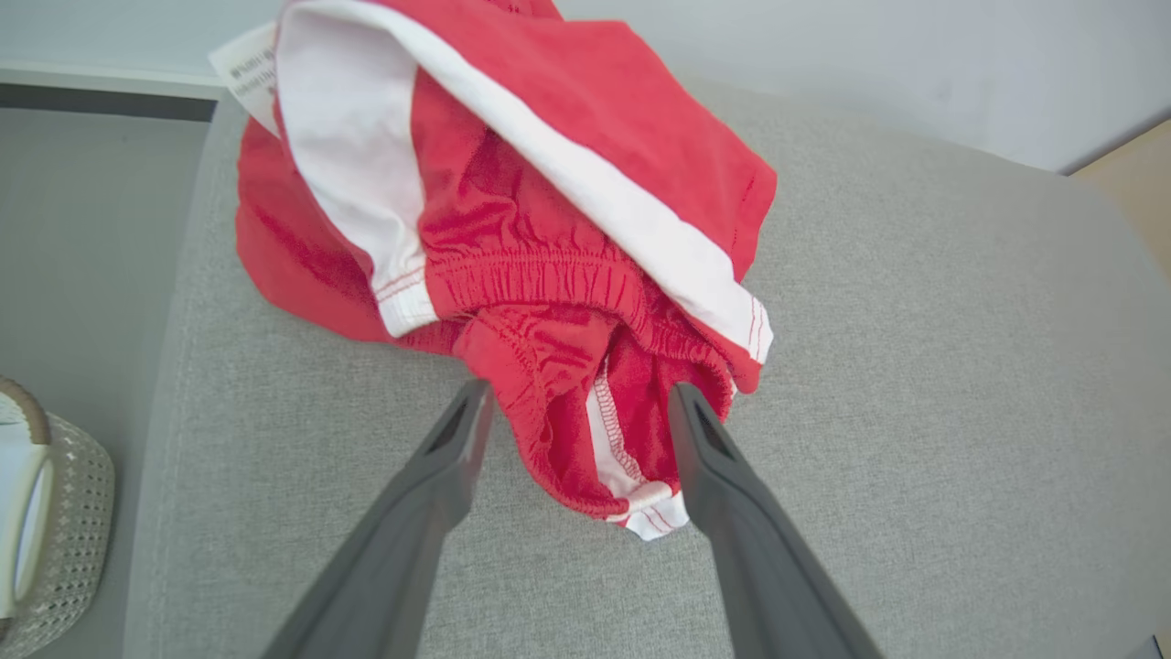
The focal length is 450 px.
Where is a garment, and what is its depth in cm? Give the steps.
Pixel: (506, 202)
Endpoints: (276, 44), (757, 377)
Apparent size = √((757 - 276)² + (377 - 44)²) = 585 px
Physical size ≈ 14.7 cm
Depth = focal length · physical size / apparent size = 450 · 14.7 / 585 = 11.3 cm
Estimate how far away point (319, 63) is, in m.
0.098
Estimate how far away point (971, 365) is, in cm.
25.0
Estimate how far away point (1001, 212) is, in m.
0.314
